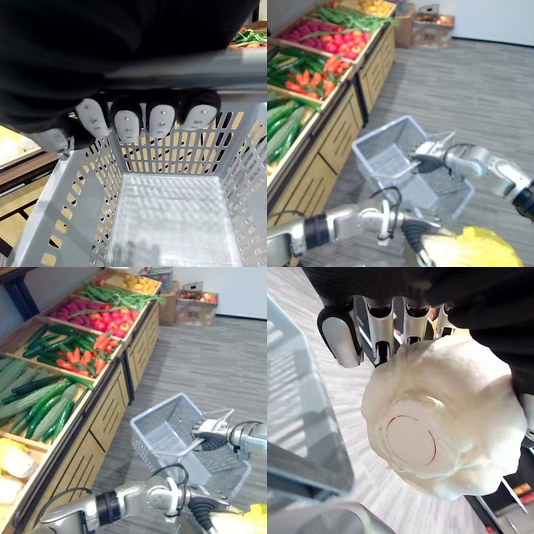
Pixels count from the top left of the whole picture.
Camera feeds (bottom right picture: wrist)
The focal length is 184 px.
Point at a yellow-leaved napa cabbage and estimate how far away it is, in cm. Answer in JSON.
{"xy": [446, 425], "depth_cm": 8.8}
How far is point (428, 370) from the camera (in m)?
0.096
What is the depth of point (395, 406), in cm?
9.5
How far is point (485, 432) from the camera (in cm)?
8.6
